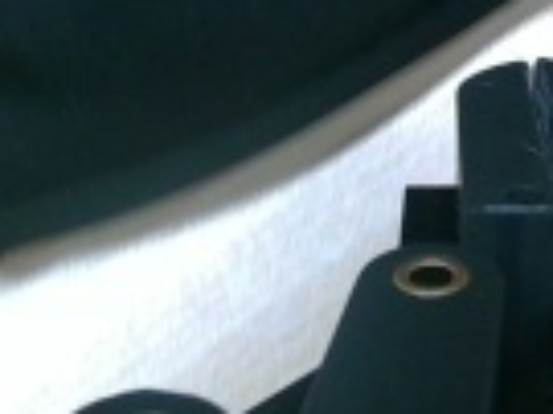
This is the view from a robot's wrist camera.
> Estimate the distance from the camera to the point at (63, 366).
about 5.5 in
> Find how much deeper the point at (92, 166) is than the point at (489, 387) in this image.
about 2.8 in
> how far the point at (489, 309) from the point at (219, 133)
about 2.7 in
